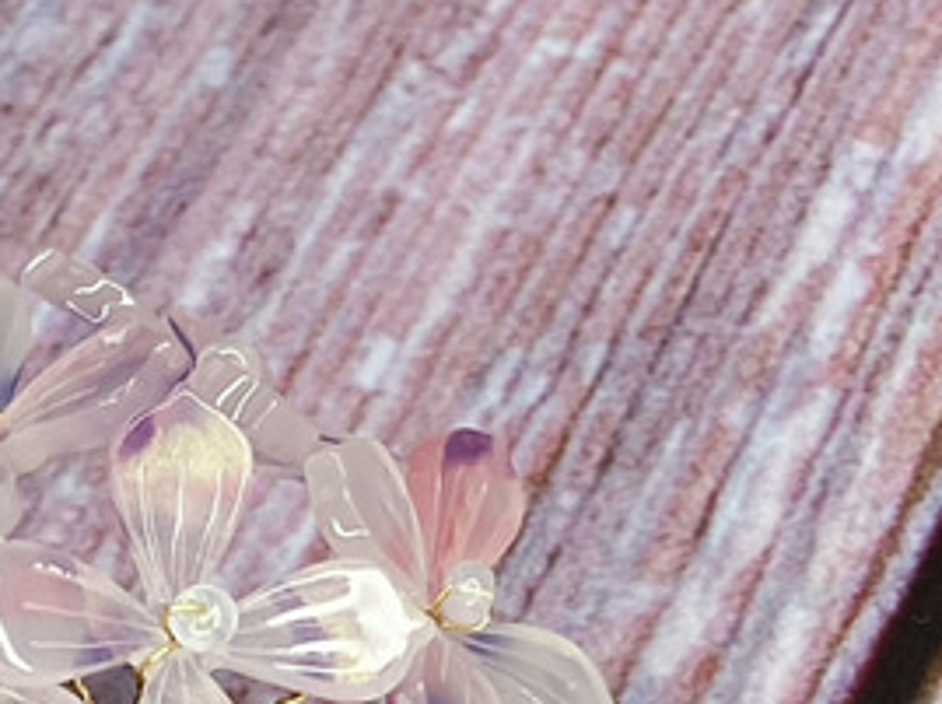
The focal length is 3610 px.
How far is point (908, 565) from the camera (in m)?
0.282
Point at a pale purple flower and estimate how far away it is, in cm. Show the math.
Pixel: (183, 628)
Edge pixels: (1, 544), (365, 702)
Size in pixels = √((365 - 1)² + (702 - 544)²) = 397 px
Physical size ≈ 2.7 cm
Distance from the camera = focal length · physical size / size in pixels = 3610 · 2.7 / 397 = 24.6 cm
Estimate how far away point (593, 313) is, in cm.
29.1
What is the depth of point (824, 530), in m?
0.283
